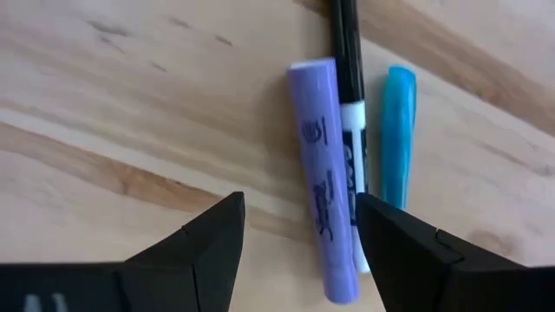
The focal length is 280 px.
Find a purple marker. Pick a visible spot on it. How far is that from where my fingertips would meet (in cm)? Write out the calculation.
Where the fingertips would meet: pixel (305, 207), depth ≈ 11.0 cm
Purple marker: pixel (310, 74), depth ≈ 10.6 cm
Ahead = object depth - fingertip depth = 10.6 - 11.0 = -0.4 cm
Right of the fingertips ≈ 0.2 cm
Down from the fingertips ≈ -5.0 cm
Straight-line distance = √(ahead² + right² + down²) = √((-0.4)² + 0.2² + (-5.0)²) = 5.0 cm
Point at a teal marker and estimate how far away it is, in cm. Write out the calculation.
Position in the image: (400, 92)
Edges: (382, 136), (412, 138)
Apparent size = √((412 - 382)² + (138 - 136)²) = 30 px
Real size ≈ 1.3 cm
Depth = focal length × real size / apparent size = 280 × 1.3 / 30 = 12.1 cm
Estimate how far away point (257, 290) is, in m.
0.173
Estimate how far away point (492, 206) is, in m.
0.163
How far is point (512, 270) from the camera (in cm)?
4.5
